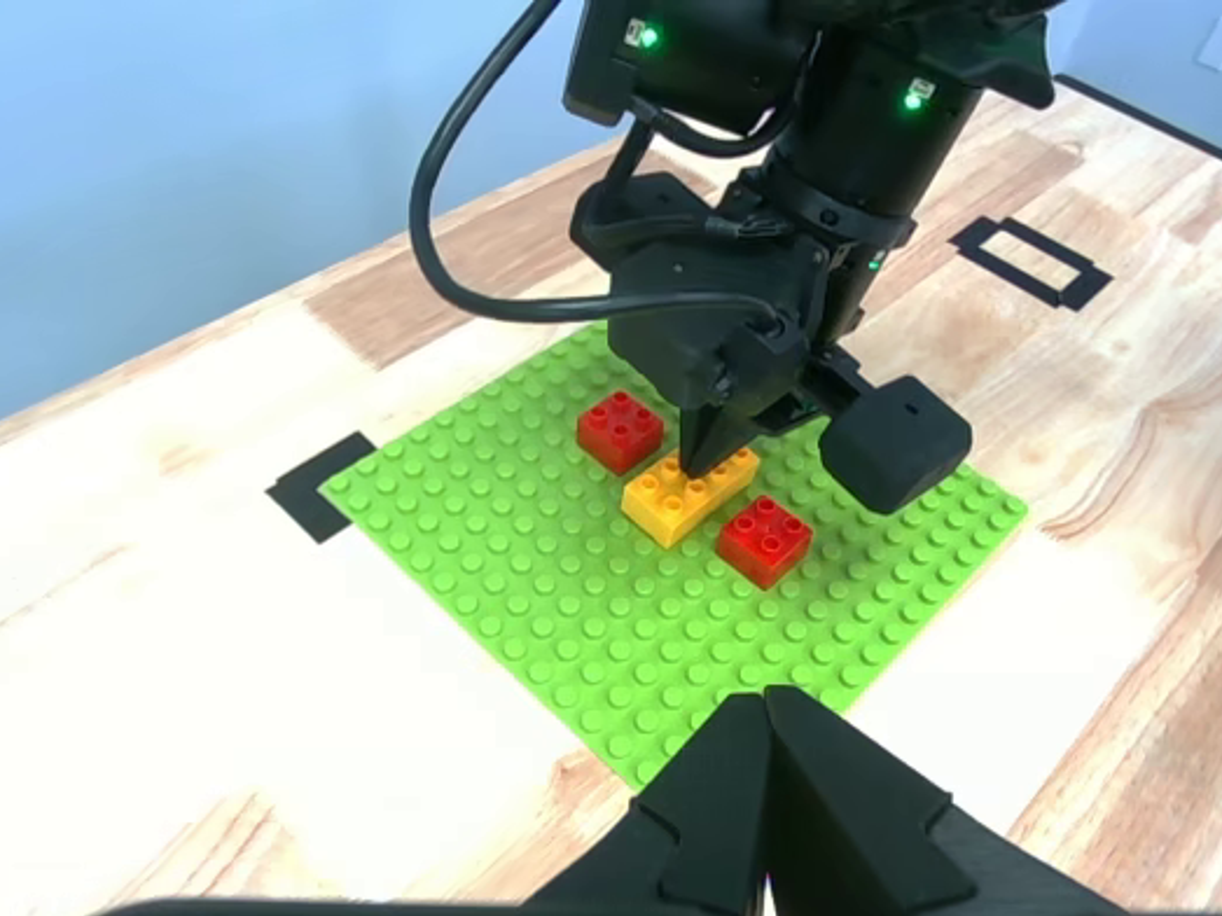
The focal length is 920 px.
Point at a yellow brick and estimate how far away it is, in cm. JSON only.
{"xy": [664, 501], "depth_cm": 43.1}
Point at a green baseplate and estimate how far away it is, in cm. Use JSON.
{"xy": [632, 632], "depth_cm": 40.7}
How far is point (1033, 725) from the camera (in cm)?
39.6
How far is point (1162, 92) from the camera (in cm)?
251.0
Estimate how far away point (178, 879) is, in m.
0.328
